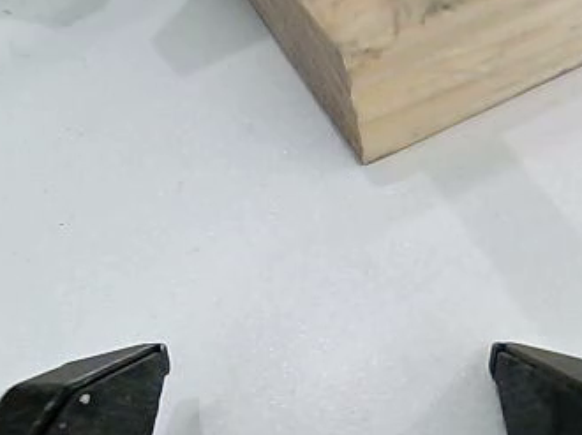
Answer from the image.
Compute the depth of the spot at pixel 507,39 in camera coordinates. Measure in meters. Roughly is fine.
0.13 meters
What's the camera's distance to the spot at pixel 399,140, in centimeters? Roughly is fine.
14 centimeters
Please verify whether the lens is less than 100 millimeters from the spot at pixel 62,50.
No
